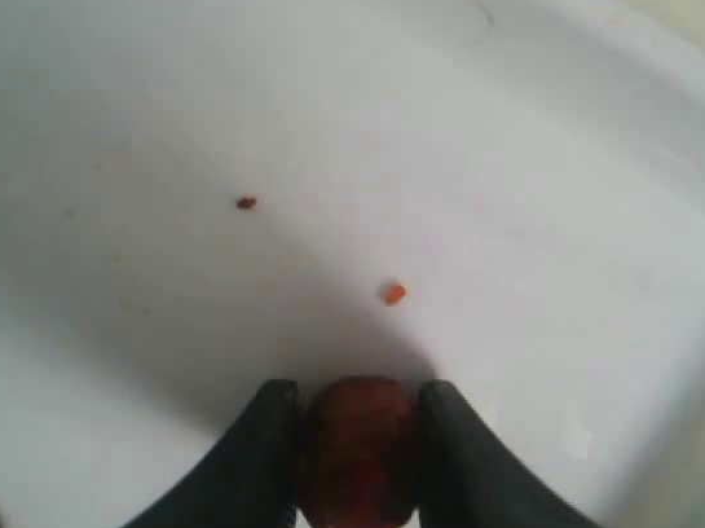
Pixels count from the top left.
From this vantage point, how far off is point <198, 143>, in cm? 11.7 centimetres
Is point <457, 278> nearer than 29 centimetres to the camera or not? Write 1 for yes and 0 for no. 1
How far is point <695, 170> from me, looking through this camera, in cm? 11.2 centimetres
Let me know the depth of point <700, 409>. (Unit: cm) 12.2 centimetres
